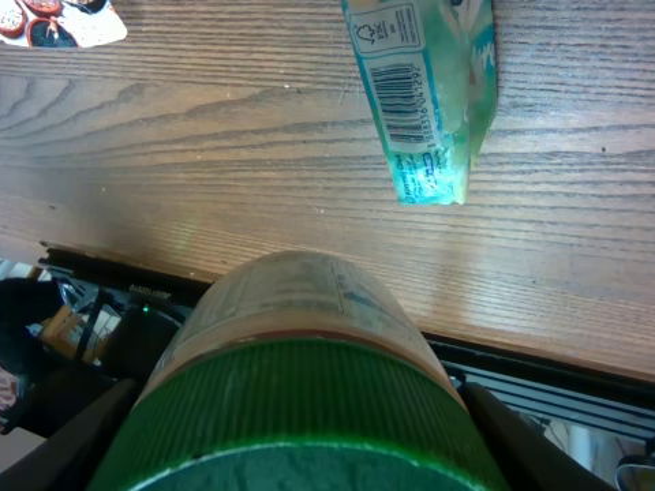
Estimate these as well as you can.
Is point (173, 261) located more distant from the camera compared to point (67, 285)? (Y/N)
Answer: N
Now find how far point (153, 27) is from point (173, 261).
Answer: 22.6cm
distance camera point (41, 107)
Answer: 26.5cm
What's the camera depth reading for point (187, 90)?
Answer: 21.7cm
whats closer to the camera point (404, 329) or point (505, 228)
Answer: point (404, 329)
